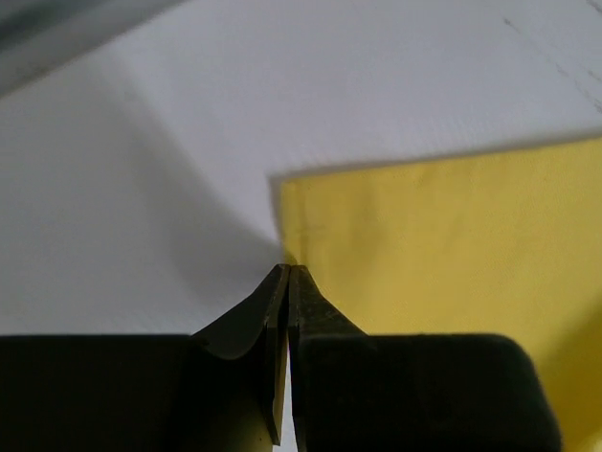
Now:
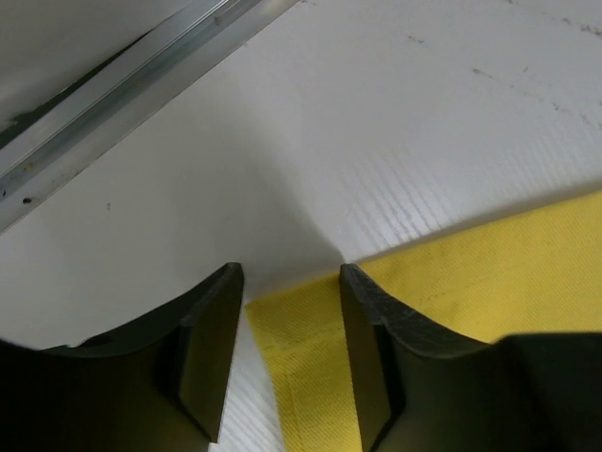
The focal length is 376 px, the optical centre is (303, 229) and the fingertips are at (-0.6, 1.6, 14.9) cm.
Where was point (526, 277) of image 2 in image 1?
[524, 206]
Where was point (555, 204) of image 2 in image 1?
[556, 145]
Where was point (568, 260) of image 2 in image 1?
[555, 197]
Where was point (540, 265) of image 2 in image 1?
[535, 198]
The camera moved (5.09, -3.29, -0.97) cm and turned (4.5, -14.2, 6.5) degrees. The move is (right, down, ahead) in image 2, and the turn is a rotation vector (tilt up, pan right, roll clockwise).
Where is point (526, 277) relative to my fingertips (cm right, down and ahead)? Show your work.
In image 1: (524, 206)
Lens distortion: small
Corrected for the turn = (524, 206) rotated by (-4.5, 14.2, -6.5) degrees = (669, 198)
Disparity in x = 669 − 526 = 143 px
Pixels from centre = 669 − 303 = 366 px
Depth = (focal length × move right − pixels from centre × move ahead) / disparity = (376 × 5.09 − 366 × (-0.97)) / 143 = (1913.84 − (-355.02)) / 143 = 2268.86 / 143 = 15.9 cm
Right of the camera = (x − centre x) × depth / focal length = (526 − 303) × 15.9 / 376 = 9.4 cm
Down from the camera = (y − centre y) × depth / focal length = (277 − 229) × 15.9 / 376 = 2.0 cm
Offset = (right, down, depth) − fingertips = (9.4, 2.0, 15.9) − (-0.6, 1.6, 14.9) = (10.0, 0.4, 1.0) cm
Between the fingers? no
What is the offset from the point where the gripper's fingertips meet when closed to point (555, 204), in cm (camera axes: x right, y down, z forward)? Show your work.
In image 1: (556, 145)
Lens distortion: small
Corrected for the turn = (556, 145) rotated by (-4.5, 14.2, -6.5) degrees = (701, 120)
Disparity in x = 701 − 555 = 146 px
Pixels from centre = 701 − 303 = 398 px
Depth = (focal length × move right − pixels from centre × move ahead) / disparity = (376 × 5.09 − 398 × (-0.97)) / 146 = (1913.84 − (-386.06)) / 146 = 2299.9 / 146 = 15.8 cm
Right of the camera ≈ 10.8 cm
Down from the camera ≈ -1.1 cm
Offset = (right, down, depth) − fingertips = (10.8, -1.1, 15.8) − (-0.6, 1.6, 14.9) = (11.4, -2.7, 0.9) cm
Between the fingers? no
